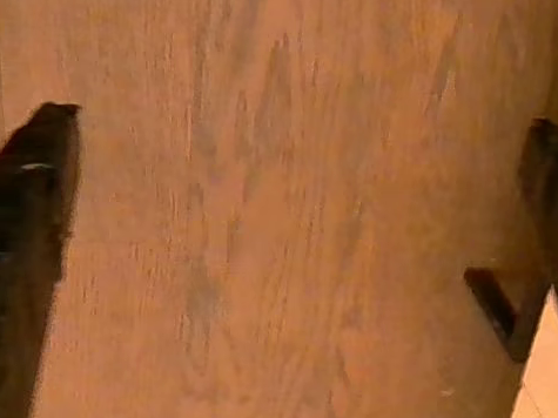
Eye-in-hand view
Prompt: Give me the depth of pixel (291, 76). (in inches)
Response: 20.4in

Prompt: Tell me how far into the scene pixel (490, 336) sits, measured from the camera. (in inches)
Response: 26.1in

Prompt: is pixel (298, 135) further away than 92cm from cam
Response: No

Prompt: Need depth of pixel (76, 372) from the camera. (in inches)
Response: 24.2in

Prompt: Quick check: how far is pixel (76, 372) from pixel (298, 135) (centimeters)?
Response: 26.9cm

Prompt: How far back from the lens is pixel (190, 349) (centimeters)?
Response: 62.0cm

